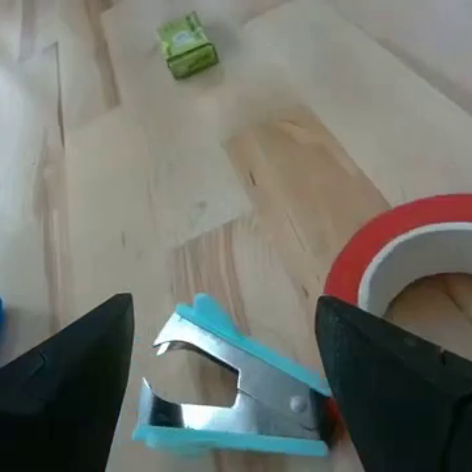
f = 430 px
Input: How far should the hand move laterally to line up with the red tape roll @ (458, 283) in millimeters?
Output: 78 right
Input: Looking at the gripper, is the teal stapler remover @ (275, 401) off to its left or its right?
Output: right
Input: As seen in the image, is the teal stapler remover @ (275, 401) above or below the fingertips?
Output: below
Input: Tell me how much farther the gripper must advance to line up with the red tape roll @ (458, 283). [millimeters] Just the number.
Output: 29
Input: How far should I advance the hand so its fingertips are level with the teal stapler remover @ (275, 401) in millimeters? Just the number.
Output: 6
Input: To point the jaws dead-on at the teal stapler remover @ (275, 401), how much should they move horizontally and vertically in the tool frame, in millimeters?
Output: 16 right, 33 down
